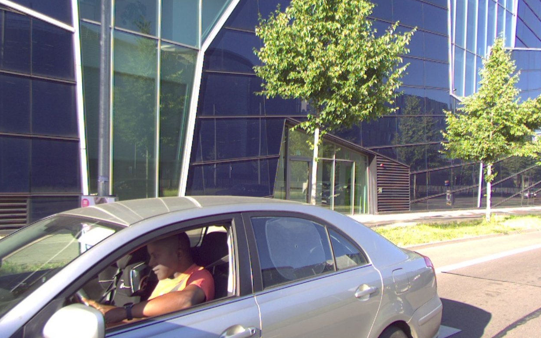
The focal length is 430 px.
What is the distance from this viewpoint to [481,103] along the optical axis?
17.6 metres

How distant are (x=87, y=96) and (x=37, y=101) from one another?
47.4 inches

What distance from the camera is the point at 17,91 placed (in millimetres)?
9949

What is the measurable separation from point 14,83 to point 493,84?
15791 mm

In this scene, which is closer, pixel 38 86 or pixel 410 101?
pixel 38 86

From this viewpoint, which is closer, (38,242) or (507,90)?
(38,242)

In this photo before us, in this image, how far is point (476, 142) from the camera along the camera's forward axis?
1765cm

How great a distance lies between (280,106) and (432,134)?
35.0ft

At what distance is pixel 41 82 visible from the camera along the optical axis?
1032 centimetres

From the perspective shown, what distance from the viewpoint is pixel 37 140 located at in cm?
1020

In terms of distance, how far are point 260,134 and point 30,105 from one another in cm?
707

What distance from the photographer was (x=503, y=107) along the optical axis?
16.1m

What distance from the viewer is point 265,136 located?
587 inches

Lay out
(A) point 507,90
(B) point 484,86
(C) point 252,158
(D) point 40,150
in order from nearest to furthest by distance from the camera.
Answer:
1. (D) point 40,150
2. (C) point 252,158
3. (A) point 507,90
4. (B) point 484,86

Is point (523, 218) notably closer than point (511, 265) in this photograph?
No

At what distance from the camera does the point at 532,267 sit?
325 inches

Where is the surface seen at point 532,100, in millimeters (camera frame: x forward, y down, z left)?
(16042, -2369, -9437)

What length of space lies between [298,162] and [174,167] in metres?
7.57

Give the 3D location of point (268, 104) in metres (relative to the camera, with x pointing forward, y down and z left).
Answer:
(15.00, -2.13, 0.08)

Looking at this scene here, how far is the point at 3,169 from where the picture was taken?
968 cm

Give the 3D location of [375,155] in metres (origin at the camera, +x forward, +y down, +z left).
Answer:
(19.34, -0.55, -4.63)

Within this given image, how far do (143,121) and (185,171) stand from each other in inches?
169

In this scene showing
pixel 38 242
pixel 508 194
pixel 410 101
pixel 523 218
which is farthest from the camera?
pixel 508 194
